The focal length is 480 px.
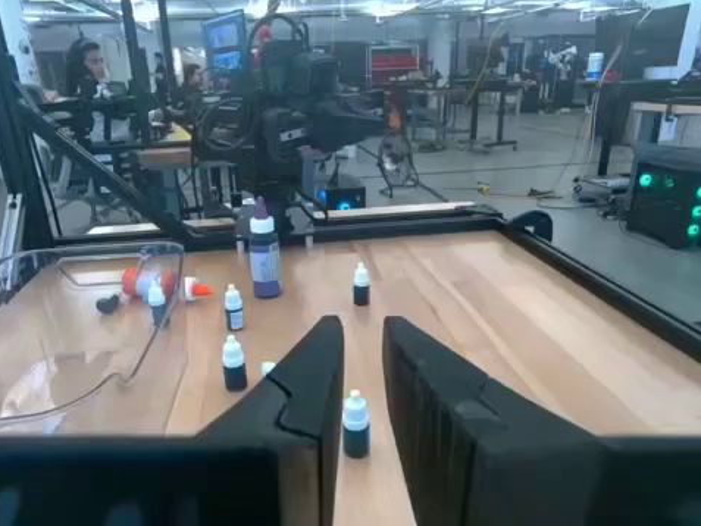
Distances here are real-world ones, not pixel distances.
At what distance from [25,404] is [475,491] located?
0.442m

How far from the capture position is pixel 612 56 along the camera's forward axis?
12.423ft

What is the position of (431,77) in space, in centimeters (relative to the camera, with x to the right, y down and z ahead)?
(77.2, -179.3, 464.0)

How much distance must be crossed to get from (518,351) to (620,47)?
414.3 centimetres

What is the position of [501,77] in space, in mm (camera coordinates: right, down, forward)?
(1450, -1790, 4660)

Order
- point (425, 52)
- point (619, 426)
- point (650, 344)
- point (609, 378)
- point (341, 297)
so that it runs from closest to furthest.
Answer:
point (619, 426) < point (609, 378) < point (650, 344) < point (341, 297) < point (425, 52)

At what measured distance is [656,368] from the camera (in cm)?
43.1

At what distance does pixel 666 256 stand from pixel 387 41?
2.963m

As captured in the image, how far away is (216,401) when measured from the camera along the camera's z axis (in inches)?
15.29

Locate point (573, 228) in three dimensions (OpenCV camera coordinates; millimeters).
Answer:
(1709, -266, 3751)

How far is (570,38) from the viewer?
4488 mm

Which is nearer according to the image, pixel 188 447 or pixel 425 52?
pixel 188 447

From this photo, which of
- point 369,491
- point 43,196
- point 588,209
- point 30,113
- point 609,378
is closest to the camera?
point 369,491

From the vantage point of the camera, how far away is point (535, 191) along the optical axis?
426.1cm

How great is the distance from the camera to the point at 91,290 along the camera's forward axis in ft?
1.991

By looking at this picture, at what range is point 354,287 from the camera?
549mm

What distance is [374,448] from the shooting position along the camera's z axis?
13.36 inches

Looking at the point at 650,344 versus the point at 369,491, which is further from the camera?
the point at 650,344

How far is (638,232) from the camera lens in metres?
3.586

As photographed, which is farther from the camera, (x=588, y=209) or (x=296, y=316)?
(x=588, y=209)

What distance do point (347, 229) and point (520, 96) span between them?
455.1 cm

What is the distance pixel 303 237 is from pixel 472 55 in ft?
14.733

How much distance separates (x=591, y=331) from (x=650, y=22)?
401.3 centimetres
